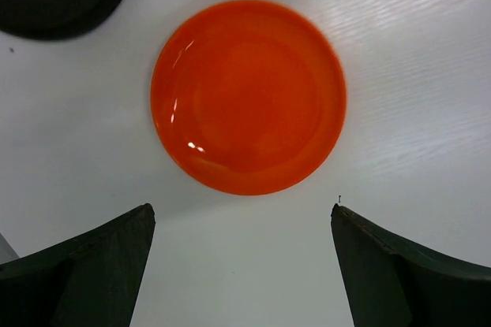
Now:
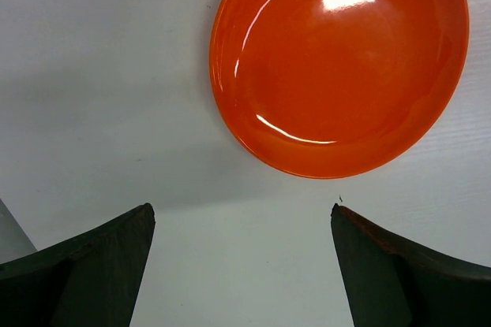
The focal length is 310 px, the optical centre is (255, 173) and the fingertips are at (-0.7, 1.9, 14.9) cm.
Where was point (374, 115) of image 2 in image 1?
[294, 138]
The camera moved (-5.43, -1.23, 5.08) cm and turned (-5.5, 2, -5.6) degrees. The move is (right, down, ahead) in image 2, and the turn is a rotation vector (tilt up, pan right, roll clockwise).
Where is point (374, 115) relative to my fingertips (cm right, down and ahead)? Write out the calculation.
Match in image 1: (294, 138)
Lens distortion: small
Corrected for the turn = (294, 138) rotated by (5.5, -2, 5.6) degrees = (288, 111)
Disparity in x = 288 - 374 = -86 px
Pixels from centre = 288 - 255 = 33 px
Depth = (focal length · move right - pixels from centre · move ahead) / disparity = (310 · (-5.43) - 33 · 5.08) / (-86) = (-1683.3 - 167.64) / (-86) = -1850.94 / (-86) = 21.5 cm
Right of the camera = (x - centre x) · depth / focal length = (374 - 255) · 21.5 / 310 = 8.3 cm
Down from the camera = (y - centre y) · depth / focal length = (115 - 173) · 21.5 / 310 = -4.0 cm
From the fingertips = (right, down, depth) - fingertips = (8.3, -4.0, 21.5) - (-0.7, 1.9, 14.9) = (9.0, -5.9, 6.6) cm
Is that point where the fingertips would close? no
